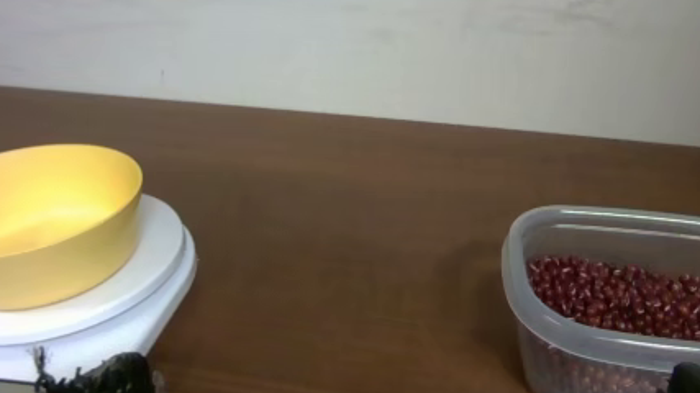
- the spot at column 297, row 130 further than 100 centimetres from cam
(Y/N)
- N
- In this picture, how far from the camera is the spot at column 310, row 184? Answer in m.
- Somewhere near 0.50 metres.
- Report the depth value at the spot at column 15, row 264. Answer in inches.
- It's 11 inches away.
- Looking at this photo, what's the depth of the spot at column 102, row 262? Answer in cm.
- 31 centimetres from the camera.
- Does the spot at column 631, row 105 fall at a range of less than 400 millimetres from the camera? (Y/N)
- N
